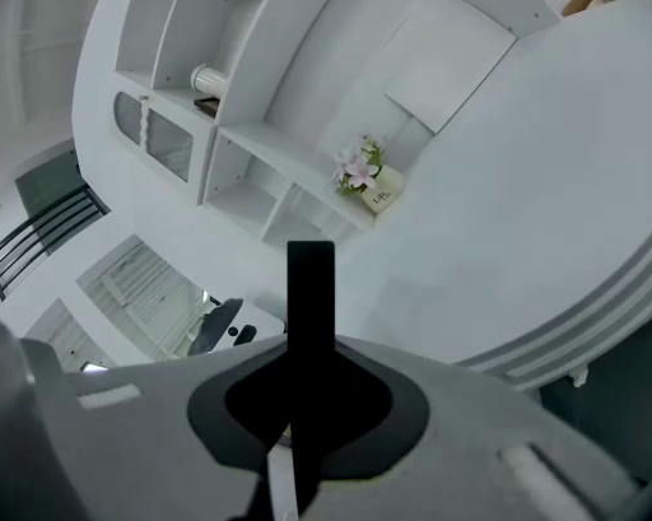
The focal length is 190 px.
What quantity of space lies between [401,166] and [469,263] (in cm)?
47.3

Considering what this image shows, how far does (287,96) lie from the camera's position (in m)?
0.488

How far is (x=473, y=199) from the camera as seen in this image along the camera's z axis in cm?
20.5

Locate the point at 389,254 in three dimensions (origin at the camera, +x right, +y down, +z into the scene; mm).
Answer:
(112, -10, 333)

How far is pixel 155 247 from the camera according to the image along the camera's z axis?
1439 mm

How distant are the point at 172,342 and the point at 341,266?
237.83 inches

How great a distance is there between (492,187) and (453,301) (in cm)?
14.7

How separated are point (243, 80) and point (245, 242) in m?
0.787

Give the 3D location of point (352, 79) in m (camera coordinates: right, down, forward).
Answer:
(0.082, -0.520, 0.419)

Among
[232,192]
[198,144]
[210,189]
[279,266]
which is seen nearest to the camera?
[198,144]

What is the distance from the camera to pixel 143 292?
2.271 m

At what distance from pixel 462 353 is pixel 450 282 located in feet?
0.249

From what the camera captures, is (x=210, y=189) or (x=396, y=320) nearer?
(x=396, y=320)

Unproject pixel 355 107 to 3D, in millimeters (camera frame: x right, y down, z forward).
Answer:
(95, -454, 471)

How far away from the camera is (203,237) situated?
108.7 centimetres

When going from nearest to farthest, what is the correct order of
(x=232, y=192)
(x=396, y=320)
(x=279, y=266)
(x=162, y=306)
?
1. (x=396, y=320)
2. (x=232, y=192)
3. (x=279, y=266)
4. (x=162, y=306)

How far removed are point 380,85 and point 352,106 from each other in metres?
0.102

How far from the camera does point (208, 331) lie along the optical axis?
856mm

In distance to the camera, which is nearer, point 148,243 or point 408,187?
point 408,187

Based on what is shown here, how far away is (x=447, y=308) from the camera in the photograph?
165 mm

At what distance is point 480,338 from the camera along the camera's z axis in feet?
0.394

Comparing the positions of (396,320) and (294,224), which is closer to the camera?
(396,320)

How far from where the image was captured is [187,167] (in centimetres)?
47.5
